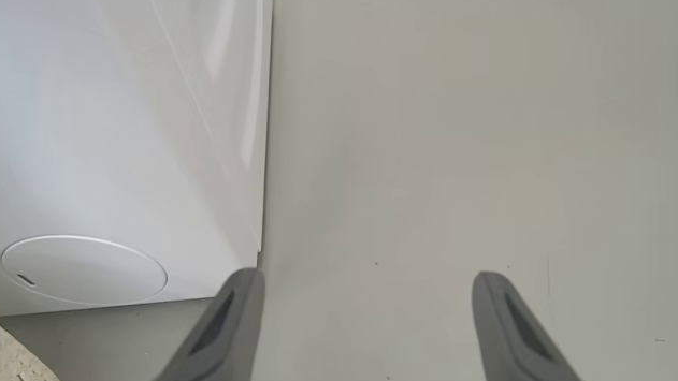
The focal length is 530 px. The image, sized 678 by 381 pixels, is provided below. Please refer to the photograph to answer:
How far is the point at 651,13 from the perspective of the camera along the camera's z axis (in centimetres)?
56.5

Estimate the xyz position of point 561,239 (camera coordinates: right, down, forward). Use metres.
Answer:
(0.177, 0.040, 0.411)

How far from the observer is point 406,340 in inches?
14.85

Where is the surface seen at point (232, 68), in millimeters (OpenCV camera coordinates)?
(-78, -89, 390)

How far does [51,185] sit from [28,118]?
51mm

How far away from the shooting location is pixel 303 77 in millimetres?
564

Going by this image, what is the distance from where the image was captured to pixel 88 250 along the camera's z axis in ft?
1.096

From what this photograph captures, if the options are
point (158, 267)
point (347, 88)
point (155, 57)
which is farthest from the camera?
point (347, 88)

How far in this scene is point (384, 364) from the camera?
37.0 centimetres

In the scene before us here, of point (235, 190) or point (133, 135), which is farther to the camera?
point (235, 190)

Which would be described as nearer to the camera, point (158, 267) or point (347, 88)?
point (158, 267)

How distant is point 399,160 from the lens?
0.482 m

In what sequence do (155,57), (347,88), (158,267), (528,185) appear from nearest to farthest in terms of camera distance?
(155,57) < (158,267) < (528,185) < (347,88)

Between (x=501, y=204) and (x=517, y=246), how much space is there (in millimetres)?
42

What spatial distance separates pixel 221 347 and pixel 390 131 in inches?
17.39

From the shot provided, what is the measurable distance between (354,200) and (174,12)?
0.232 metres

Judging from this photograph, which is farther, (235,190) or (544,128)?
(544,128)

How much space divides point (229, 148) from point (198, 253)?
74mm

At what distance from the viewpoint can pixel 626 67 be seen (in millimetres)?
520

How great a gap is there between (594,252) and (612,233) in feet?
0.080

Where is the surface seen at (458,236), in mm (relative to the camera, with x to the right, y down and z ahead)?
(98, 39, 425)

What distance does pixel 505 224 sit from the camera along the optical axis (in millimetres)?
426

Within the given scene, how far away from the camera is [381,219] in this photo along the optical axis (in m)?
0.444
